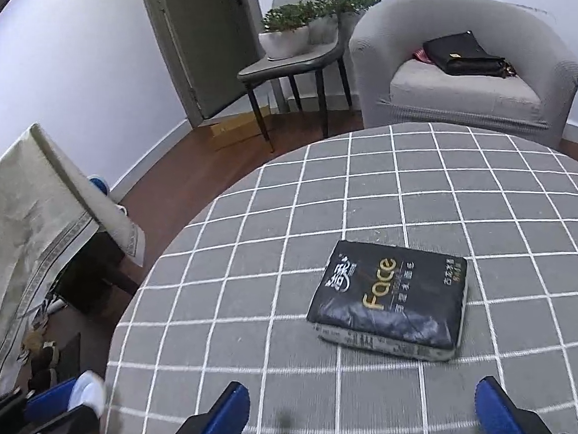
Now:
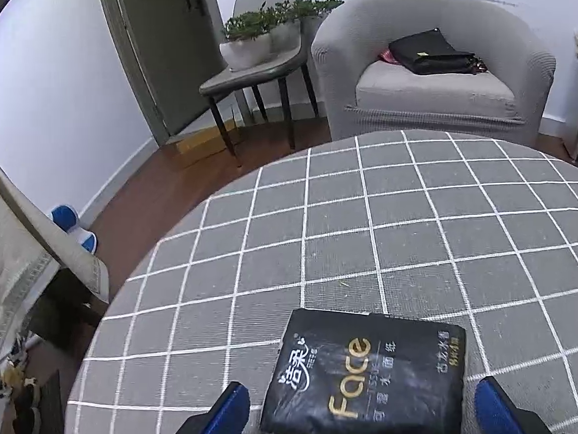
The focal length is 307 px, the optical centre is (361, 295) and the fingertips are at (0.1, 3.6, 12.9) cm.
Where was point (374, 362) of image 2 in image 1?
[397, 274]
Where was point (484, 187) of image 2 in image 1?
[494, 171]
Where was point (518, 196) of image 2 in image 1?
[522, 181]
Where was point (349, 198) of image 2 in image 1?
[383, 171]
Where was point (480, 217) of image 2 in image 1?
[487, 192]
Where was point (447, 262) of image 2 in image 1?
[458, 222]
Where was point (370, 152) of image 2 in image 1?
[401, 138]
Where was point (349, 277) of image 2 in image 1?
[381, 227]
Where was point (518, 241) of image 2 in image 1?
[518, 212]
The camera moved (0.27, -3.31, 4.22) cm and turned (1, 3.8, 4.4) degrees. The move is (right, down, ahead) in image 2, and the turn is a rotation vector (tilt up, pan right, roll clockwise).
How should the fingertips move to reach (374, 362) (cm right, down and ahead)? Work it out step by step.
Same point in image 1: (397, 274)
Lens distortion: small
Corrected for the turn = (397, 274) rotated by (-1, -3.8, -4.4) degrees = (375, 278)
Disparity in y = 278 − 362 = -84 px
Pixels from centre = 278 − 295 = -17 px
Depth = (focal length × move down − pixels from centre × move ahead) / disparity = (307 × (-3.31) − (-17) × 4.22) / (-84) = (-1016.17 − (-71.74)) / (-84) = -944.43 / (-84) = 11.2 cm
Right of the camera = (x − centre x) × depth / focal length = (374 − 361) × 11.2 / 307 = 0.5 cm
Down from the camera = (y − centre y) × depth / focal length = (362 − 295) × 11.2 / 307 = 2.4 cm
From the fingertips = (right, down, depth) − fingertips = (0.5, 2.4, 11.2) − (0.1, 3.6, 12.9) = (0.4, -1.2, -1.7) cm
Would closing now pinch that exact spot? maybe
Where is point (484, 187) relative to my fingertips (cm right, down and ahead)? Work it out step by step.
Same point in image 1: (494, 171)
Lens distortion: too large to triangulate
Depth by eye ≈ 19.4 cm
Right of the camera ≈ 8.6 cm
Down from the camera ≈ -7.6 cm
From the fingertips = (right, down, depth) − fingertips = (8.6, -7.6, 19.4) − (0.1, 3.6, 12.9) = (8.5, -11.2, 6.5) cm
Would closing now pinch that exact spot? no
